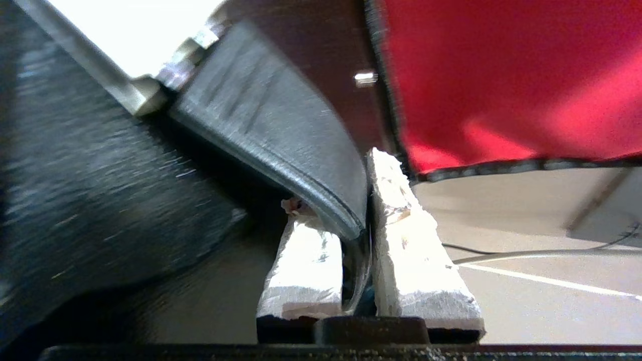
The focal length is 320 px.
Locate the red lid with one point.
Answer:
[501, 74]

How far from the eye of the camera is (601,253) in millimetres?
382

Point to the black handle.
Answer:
(280, 130)

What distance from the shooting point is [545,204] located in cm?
35.4
